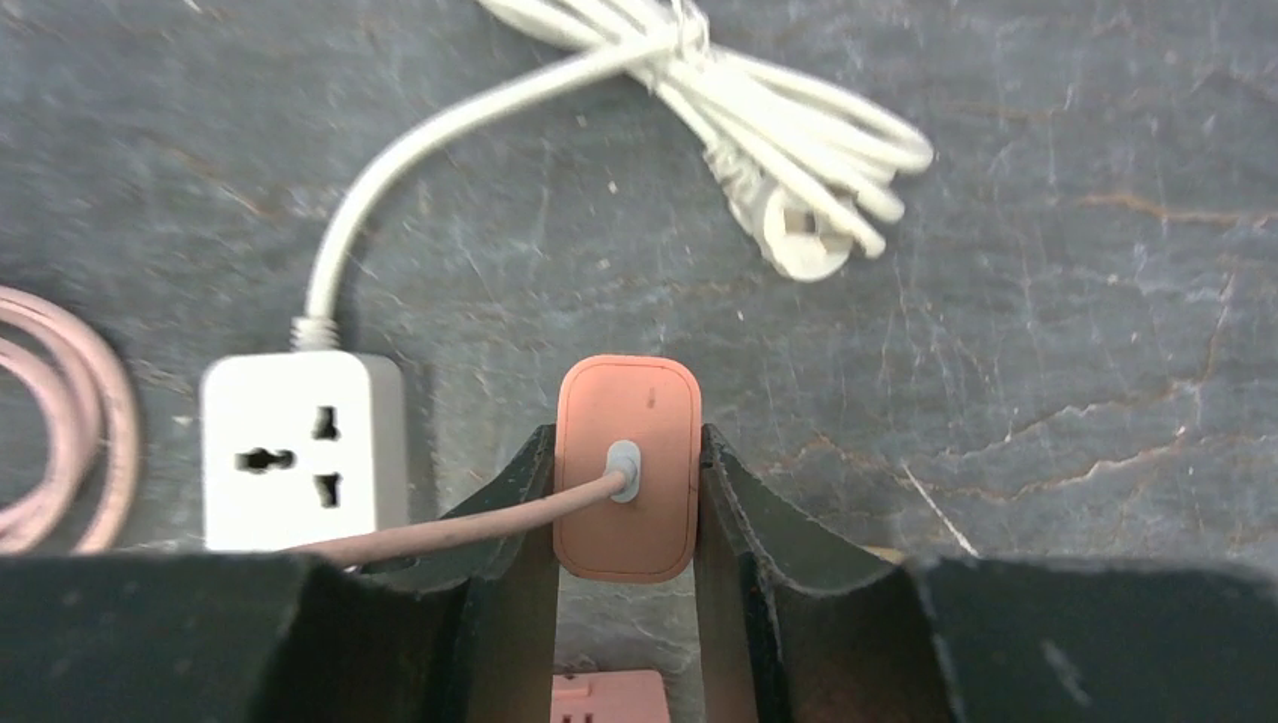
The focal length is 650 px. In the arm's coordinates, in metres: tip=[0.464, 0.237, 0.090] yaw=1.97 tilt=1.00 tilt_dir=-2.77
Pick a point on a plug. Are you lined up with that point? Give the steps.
Plug: at (303, 407)
Where the gripper would land if lowered vertically: (628, 436)
Gap right in the picture ≈ -0.093 m
Gap up in the picture ≈ 0.009 m
Picture right, in the arm's axes = (cos(yaw), sin(yaw)) = (cos(1.97), sin(1.97)) = (-0.389, 0.921)
Picture up, in the arm's axes = (-sin(yaw), cos(yaw)) = (-0.921, -0.389)
Move = gap right · picture right + gap up · picture up = -0.093 · (-0.389, 0.921) + 0.009 · (-0.921, -0.389) = (0.028, -0.089) m
New position = tip + move = (0.464, 0.237) + (0.028, -0.089) = (0.492, 0.148) m
Distance to move = √(0.028² + (-0.089)²) = 0.093 m
Lined up (within 0.02 m)? 0.093 ≥ 0.02, so no
